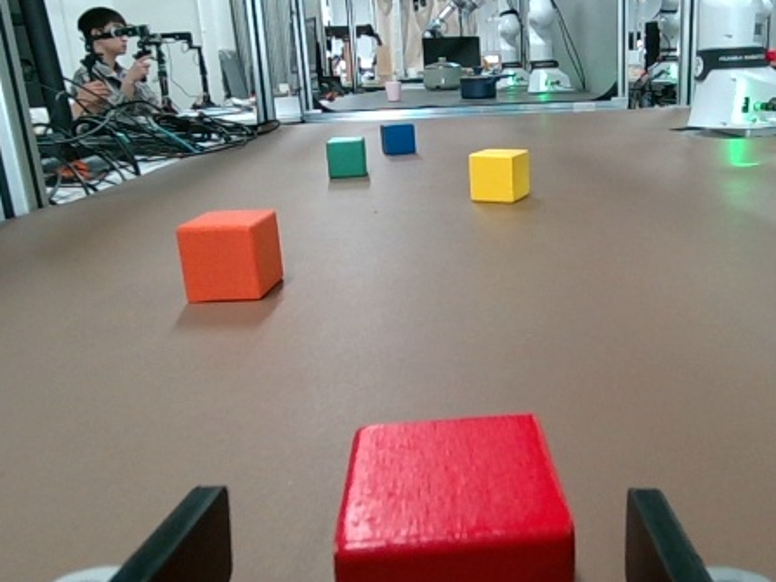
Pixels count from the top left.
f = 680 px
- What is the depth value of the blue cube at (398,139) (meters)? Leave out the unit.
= 1.160
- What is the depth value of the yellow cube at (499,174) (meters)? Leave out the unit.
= 0.694
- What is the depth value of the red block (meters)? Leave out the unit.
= 0.137
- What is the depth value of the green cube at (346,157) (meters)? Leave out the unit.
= 0.928
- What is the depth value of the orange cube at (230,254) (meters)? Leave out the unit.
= 0.420
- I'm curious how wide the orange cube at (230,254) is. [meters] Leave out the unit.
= 0.061
